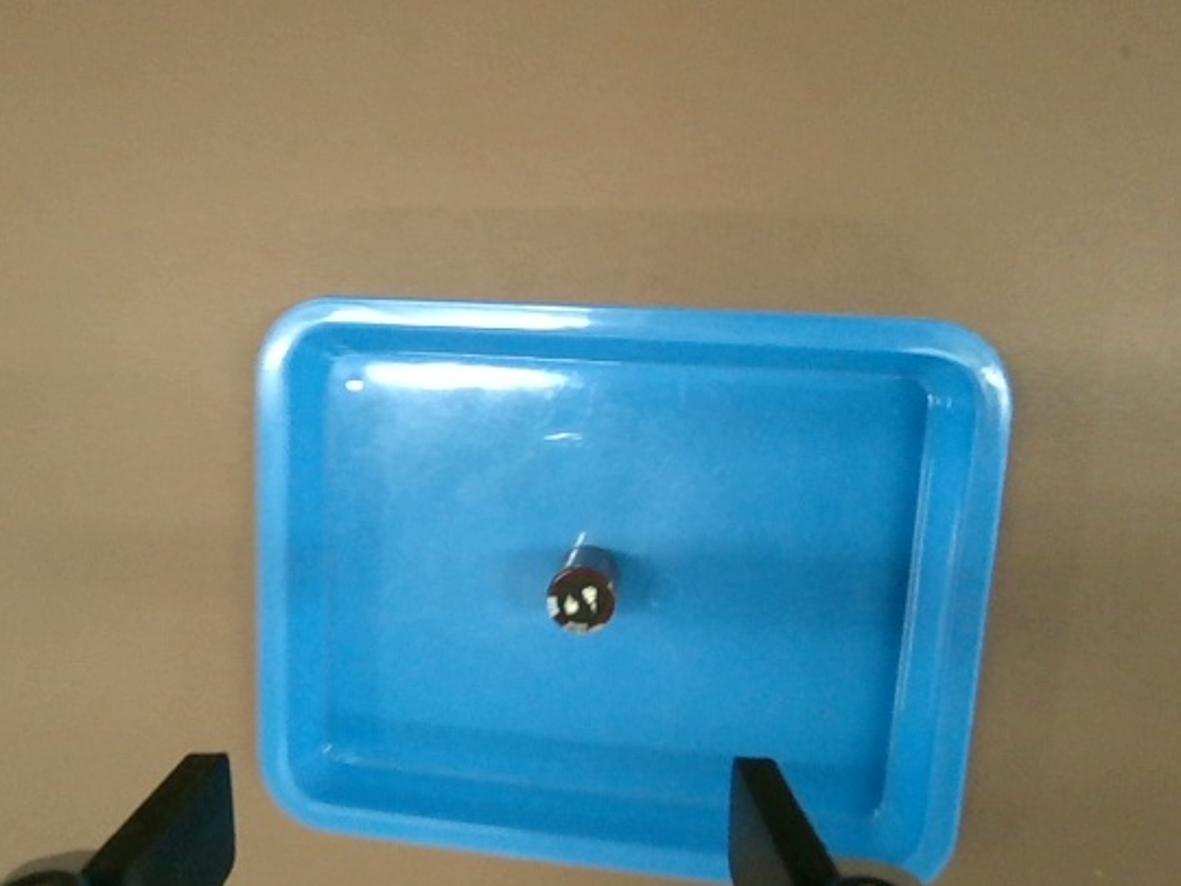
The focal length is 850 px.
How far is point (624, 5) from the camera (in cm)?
37.6
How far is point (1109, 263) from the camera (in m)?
0.363
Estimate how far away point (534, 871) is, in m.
0.437
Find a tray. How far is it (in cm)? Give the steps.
Pixel: (298, 607)
Opposite edges: (258, 578), (986, 608)
Apparent span = √((986 − 258)² + (608 − 578)²) = 729 px
Physical span ≈ 33.4 cm
Depth = focal length × physical span / apparent span = 850 × 33.4 / 729 = 38.9 cm
